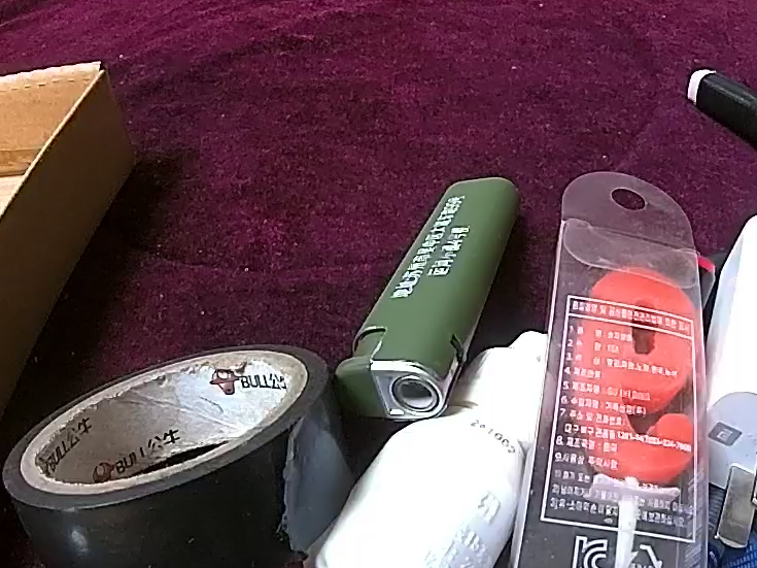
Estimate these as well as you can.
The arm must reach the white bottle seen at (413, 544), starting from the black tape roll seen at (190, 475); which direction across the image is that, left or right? Right
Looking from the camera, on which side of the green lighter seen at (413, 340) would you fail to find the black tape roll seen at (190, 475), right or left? Right
